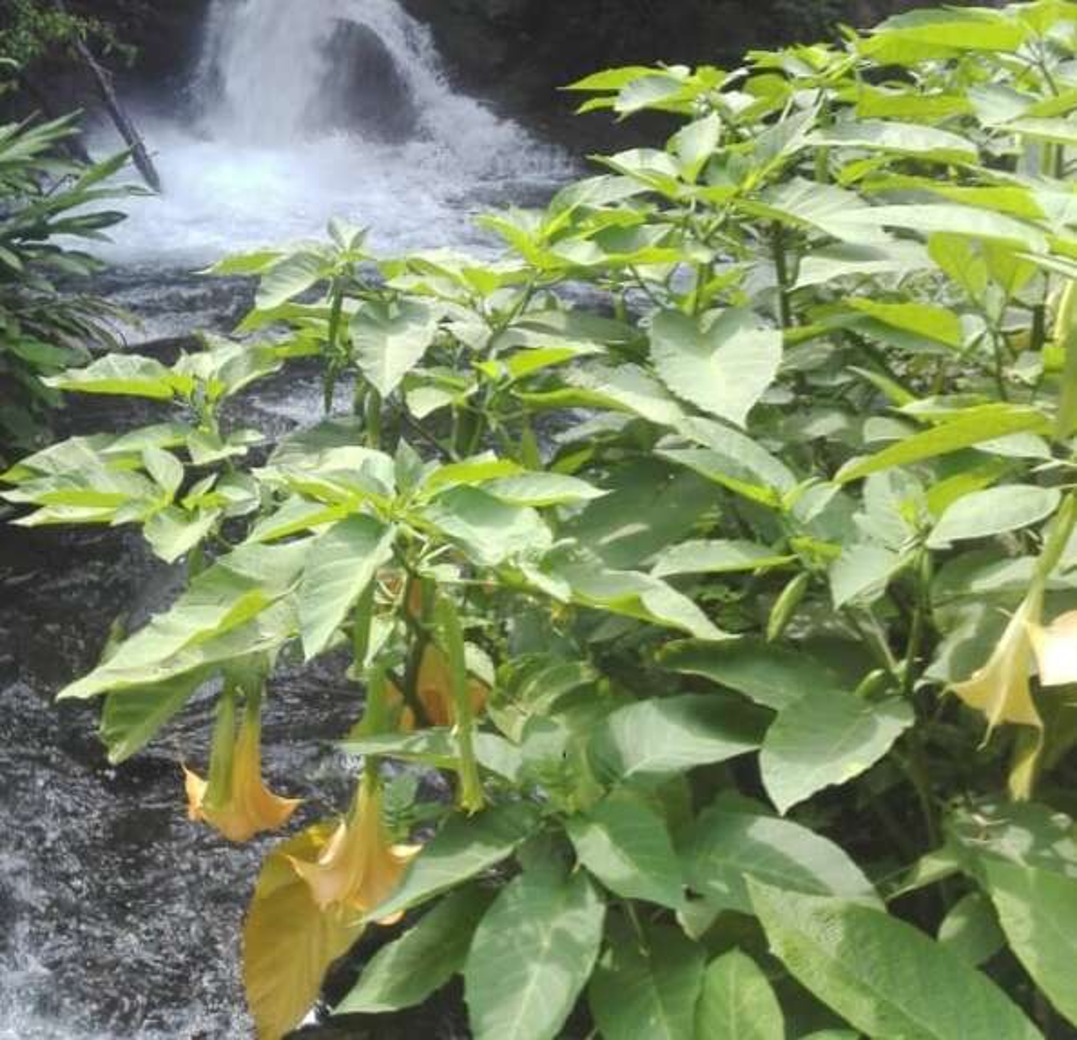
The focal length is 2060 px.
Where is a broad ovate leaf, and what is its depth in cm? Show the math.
Position in the image: (764, 857)
Opposite edges: (680, 839), (871, 883)
Span in the image = √((871 − 680)² + (883 − 839)²) = 196 px
Physical span ≈ 19.4 cm
Distance from the camera = focal length × physical span / span in the image = 2060 × 19.4 / 196 = 203.9 cm
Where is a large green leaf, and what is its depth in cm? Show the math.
Position in the image: (209, 622)
Opposite edges: (60, 696), (305, 555)
Span in the image = √((305 − 60)² + (696 − 555)²) = 283 px
Physical span ≈ 29.2 cm
Distance from the camera = focal length × physical span / span in the image = 2060 × 29.2 / 283 = 212.6 cm
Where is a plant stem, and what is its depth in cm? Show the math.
Position in the image: (782, 274)
Opposite edges: (776, 221), (785, 327)
Span in the image = √((785 − 776)² + (327 − 221)²) = 106 px
Physical span ≈ 13.1 cm
Distance from the camera = focal length × physical span / span in the image = 2060 × 13.1 / 106 = 254.6 cm
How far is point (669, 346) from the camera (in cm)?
234.8
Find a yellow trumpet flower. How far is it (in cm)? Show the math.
Position in the image: (236, 780)
Opposite edges: (231, 693), (240, 841)
Span in the image = √((240 − 231)² + (841 − 693)²) = 148 px
Physical span ≈ 17.3 cm
Distance from the camera = focal length × physical span / span in the image = 2060 × 17.3 / 148 = 240.8 cm
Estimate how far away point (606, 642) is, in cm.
240.7
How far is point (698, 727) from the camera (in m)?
2.130
